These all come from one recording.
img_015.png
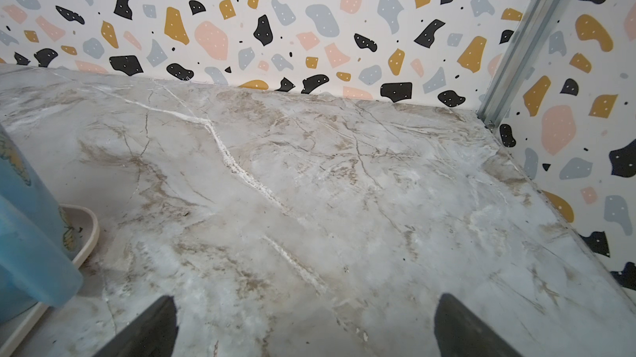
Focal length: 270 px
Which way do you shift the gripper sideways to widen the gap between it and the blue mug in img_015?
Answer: right
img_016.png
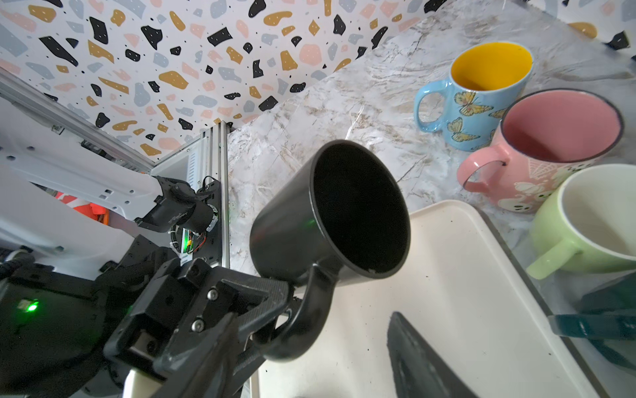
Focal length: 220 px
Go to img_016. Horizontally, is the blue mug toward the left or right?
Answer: right
